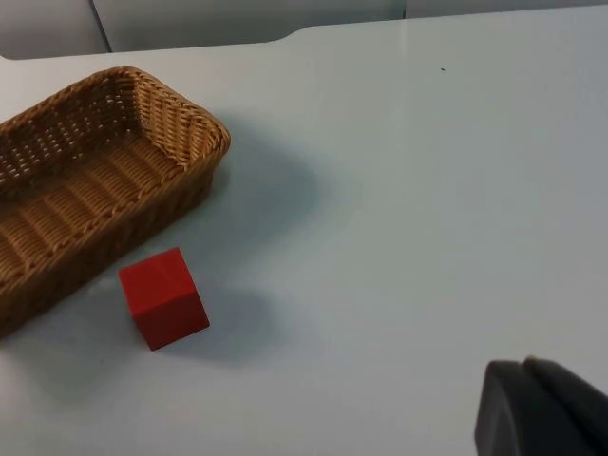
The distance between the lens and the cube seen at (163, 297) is 41.5 centimeters.
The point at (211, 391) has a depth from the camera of 42.6 centimeters.
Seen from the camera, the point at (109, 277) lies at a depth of 50.6 centimeters.
